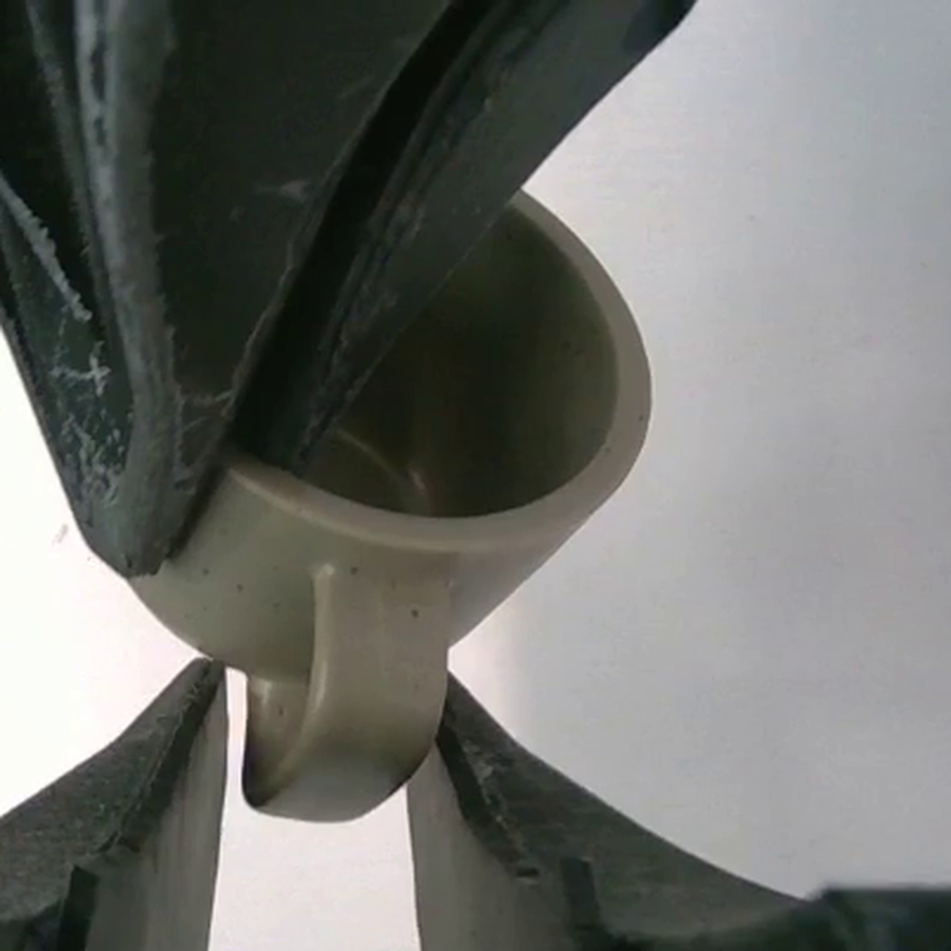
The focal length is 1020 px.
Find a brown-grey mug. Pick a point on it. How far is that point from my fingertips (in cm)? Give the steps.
Where the fingertips would meet: pixel (314, 684), depth ≈ 14.9 cm
Brown-grey mug: pixel (341, 568), depth ≈ 10.4 cm
Forward = object depth − fingertip depth = 10.4 − 14.9 = -4.5 cm
Right of the fingertips ≈ 0.3 cm
Down from the fingertips ≈ -1.7 cm
Distance = √(forward² + right² + down²) = √((-4.5)² + 0.3² + (-1.7)²) = 4.8 cm
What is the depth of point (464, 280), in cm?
14.7
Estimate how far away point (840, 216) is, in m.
0.28
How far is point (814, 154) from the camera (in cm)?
28.4
